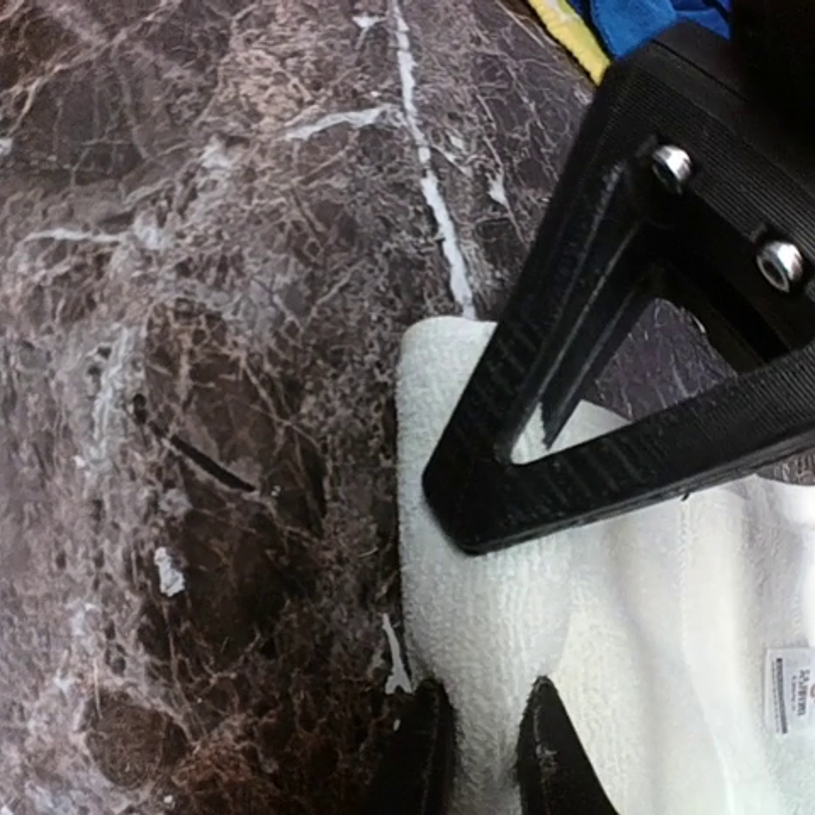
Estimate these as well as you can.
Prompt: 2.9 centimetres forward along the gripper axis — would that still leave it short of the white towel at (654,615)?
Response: yes

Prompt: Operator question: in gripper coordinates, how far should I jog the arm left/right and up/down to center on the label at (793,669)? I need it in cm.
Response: 10.8 centimetres to the right, 6.8 centimetres down

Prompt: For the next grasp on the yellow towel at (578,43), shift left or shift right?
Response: right

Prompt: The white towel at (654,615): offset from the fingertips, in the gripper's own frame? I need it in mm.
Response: 44 millimetres to the right, 22 millimetres down, 42 millimetres forward

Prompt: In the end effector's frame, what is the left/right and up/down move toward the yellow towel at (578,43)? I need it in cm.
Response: 4.3 centimetres to the right, 14.0 centimetres up

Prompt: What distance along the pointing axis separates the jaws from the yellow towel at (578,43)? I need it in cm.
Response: 21.6 centimetres

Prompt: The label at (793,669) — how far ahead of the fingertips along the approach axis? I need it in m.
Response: 0.052 metres

